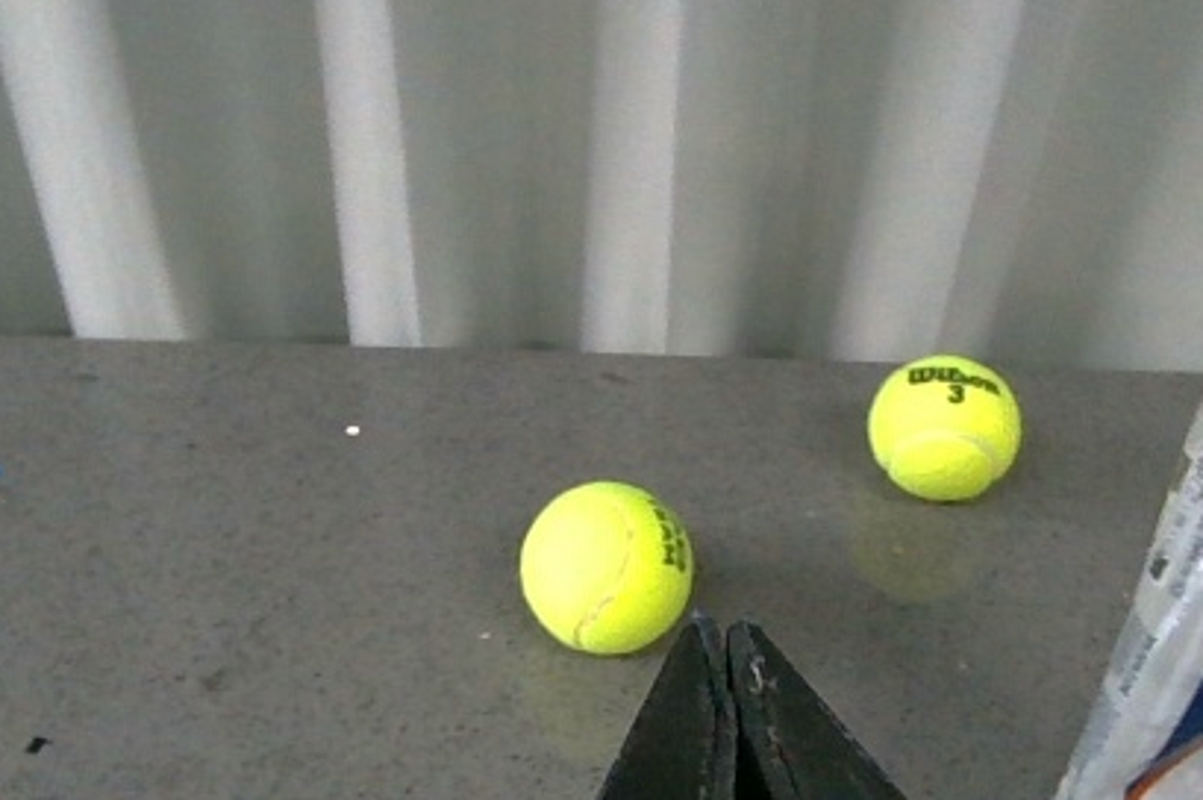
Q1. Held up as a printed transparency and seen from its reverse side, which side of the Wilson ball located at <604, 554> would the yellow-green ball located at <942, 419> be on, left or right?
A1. Left.

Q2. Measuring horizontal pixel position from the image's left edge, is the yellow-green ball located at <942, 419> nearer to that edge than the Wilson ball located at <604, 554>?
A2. No.

